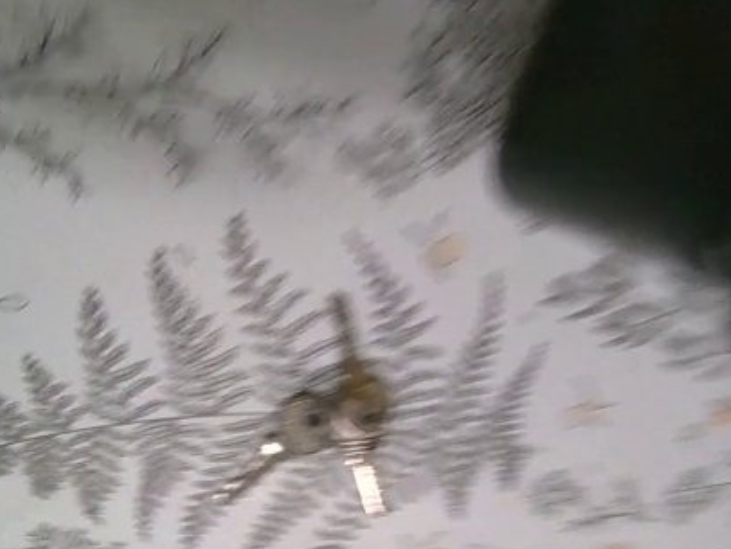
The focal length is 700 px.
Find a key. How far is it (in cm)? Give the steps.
Location: (362, 395)
Endpoints: (333, 404), (388, 404)
Span in pixels = 388 − 333 = 55 px
Physical span ≈ 1.5 cm
Depth = focal length × physical span ÷ span in pixels = 700 × 1.5 ÷ 55 = 19.1 cm
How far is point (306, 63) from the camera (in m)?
0.16
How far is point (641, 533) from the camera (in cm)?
25.6
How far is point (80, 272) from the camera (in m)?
0.16
